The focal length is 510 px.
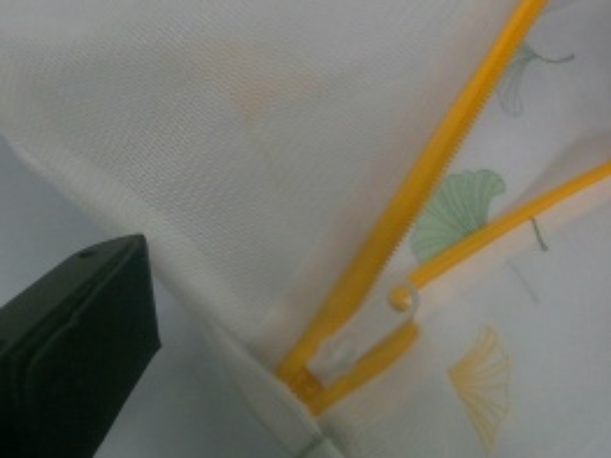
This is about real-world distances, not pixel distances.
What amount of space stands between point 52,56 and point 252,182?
6.2cm

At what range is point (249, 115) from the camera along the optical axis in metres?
0.161

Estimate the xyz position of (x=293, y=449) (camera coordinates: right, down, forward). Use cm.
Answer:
(-0.3, 6.0, 13.9)

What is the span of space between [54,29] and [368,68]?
0.098 m

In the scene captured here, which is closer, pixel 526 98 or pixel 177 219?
pixel 177 219

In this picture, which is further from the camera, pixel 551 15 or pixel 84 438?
pixel 551 15

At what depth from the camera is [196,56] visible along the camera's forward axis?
156 mm

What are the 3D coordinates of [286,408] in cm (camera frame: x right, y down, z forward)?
(-0.5, 4.7, 13.3)

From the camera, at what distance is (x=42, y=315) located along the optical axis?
0.220 ft

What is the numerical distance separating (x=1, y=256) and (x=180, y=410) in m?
0.061

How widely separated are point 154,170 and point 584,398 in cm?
17.3

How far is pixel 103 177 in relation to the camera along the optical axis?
0.133 metres

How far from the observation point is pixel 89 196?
0.130 metres

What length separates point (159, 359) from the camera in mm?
140

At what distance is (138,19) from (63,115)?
0.125 ft

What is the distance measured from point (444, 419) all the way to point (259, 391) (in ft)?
0.215

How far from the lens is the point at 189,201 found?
5.63 inches

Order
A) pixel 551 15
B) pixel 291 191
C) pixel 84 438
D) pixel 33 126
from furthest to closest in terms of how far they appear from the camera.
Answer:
pixel 551 15, pixel 291 191, pixel 33 126, pixel 84 438

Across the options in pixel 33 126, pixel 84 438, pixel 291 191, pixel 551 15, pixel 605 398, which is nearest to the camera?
pixel 84 438

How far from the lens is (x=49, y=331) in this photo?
0.067 metres

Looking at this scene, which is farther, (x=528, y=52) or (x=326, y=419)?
(x=528, y=52)

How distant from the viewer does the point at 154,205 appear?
0.137 m

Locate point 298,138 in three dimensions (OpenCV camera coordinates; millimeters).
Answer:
(-2, -30, 165)
